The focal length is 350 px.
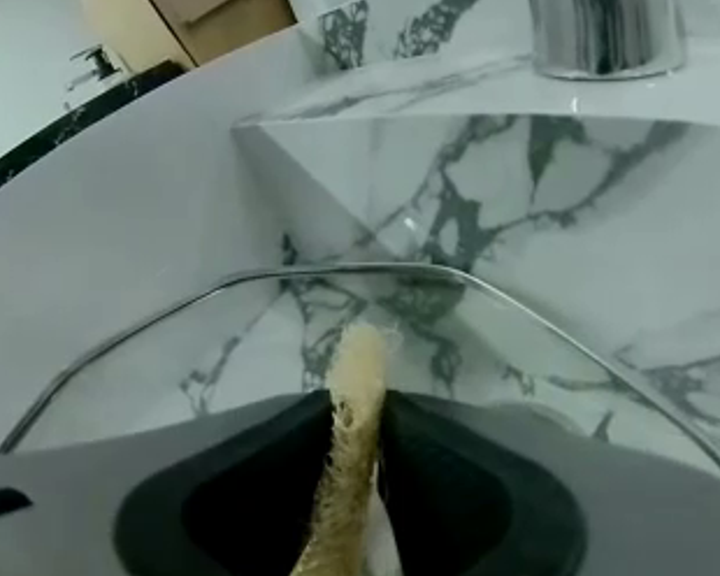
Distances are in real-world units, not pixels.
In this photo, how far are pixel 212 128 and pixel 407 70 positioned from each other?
12.4 cm

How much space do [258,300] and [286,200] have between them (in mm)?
87

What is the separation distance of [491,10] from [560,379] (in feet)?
0.552

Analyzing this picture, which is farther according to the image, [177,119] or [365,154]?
[177,119]

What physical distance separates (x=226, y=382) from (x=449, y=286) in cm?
15.6

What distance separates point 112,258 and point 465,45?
0.733ft

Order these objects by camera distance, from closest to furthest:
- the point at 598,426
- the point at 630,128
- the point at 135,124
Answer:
the point at 630,128
the point at 598,426
the point at 135,124

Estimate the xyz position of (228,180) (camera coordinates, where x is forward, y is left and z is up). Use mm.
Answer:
(211, 85, 68)

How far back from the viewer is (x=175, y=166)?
0.185 meters

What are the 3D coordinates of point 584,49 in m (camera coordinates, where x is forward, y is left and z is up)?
(0.076, -0.065, 0.065)

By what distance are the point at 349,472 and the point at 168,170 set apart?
0.182 meters

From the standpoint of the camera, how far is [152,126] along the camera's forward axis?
0.167 meters

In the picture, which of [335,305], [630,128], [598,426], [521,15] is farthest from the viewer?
[335,305]

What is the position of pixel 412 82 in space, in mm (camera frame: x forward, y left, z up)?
(129, -22, 85)

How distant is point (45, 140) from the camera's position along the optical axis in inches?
16.00

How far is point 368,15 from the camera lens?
16.1cm

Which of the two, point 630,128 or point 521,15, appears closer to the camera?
point 630,128

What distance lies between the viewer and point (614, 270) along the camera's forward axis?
91mm

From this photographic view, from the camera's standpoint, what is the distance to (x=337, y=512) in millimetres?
109

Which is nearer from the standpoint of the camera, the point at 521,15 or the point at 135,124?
the point at 521,15

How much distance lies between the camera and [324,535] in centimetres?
10.9

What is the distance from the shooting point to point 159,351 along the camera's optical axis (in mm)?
219

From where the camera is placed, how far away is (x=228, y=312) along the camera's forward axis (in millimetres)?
250
